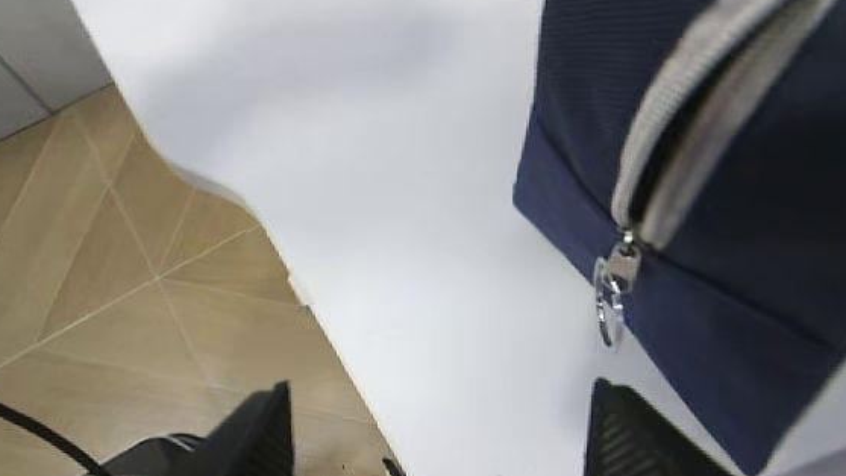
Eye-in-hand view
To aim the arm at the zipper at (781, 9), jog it 60 mm right and 62 mm up.
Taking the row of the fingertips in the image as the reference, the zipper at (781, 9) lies above it.
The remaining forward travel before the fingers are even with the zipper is 34 mm.
